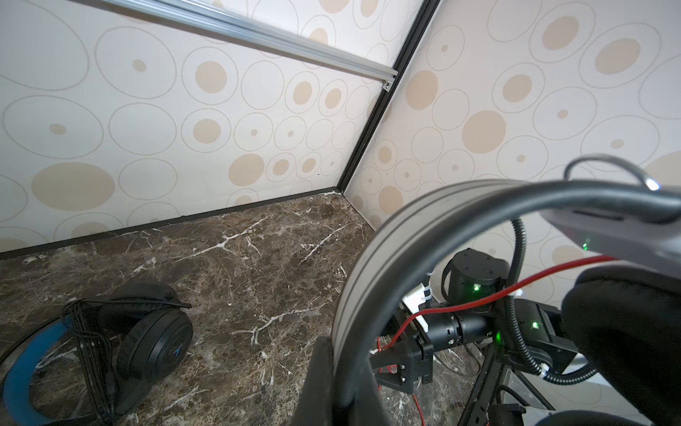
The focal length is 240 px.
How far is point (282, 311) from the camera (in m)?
0.540
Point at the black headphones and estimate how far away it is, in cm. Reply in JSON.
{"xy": [140, 312], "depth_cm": 35.9}
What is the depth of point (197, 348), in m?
0.431
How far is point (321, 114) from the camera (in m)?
0.706
